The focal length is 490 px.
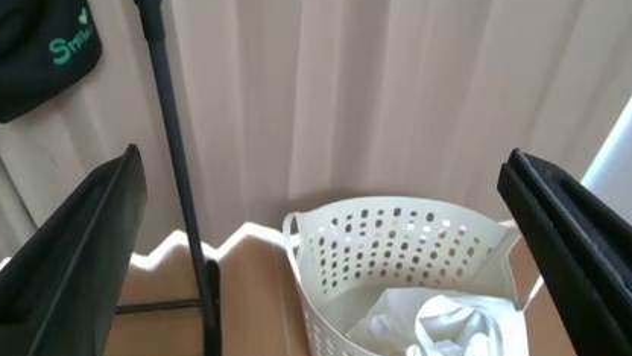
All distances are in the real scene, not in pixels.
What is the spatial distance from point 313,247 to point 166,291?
44.2cm

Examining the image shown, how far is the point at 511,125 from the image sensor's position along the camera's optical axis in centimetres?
121.0

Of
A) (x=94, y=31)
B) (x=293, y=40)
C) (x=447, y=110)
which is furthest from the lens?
(x=447, y=110)

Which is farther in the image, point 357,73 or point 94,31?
point 357,73

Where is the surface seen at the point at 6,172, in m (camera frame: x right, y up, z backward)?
(-0.635, 0.011, -0.978)

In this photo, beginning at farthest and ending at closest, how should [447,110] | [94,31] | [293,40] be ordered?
1. [447,110]
2. [293,40]
3. [94,31]

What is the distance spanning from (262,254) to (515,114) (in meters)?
0.732

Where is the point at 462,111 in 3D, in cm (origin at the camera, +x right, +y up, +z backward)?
(33.1, 14.9, -114.7)

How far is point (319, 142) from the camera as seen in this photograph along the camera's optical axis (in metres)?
1.144

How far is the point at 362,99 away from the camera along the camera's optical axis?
3.526ft

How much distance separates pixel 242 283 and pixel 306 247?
0.347 m

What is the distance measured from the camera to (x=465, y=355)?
31.47 inches

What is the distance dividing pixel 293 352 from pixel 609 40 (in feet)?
3.185

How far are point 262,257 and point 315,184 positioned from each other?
27.2 centimetres

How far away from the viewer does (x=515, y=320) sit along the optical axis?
0.816 metres

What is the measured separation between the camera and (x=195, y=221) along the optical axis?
0.856 meters

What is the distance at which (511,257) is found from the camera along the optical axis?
103.6cm

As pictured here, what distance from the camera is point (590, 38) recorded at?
3.515 ft

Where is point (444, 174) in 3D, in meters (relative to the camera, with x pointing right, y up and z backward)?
(0.326, 0.009, -1.287)

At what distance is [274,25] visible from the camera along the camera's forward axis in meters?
0.930

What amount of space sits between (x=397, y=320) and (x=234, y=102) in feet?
1.813

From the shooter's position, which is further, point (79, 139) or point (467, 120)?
point (467, 120)

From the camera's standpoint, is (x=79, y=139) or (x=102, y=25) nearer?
(x=102, y=25)
